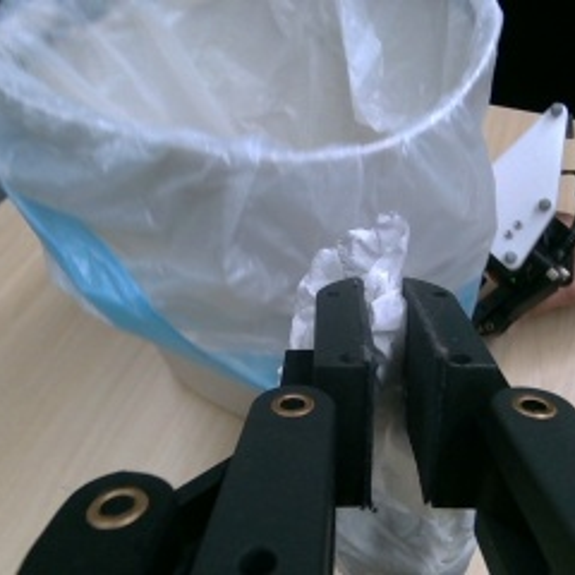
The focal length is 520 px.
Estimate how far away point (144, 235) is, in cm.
19.4
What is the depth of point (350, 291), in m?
0.106
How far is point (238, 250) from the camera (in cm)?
17.8
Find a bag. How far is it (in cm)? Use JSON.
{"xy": [238, 116], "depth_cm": 35.6}
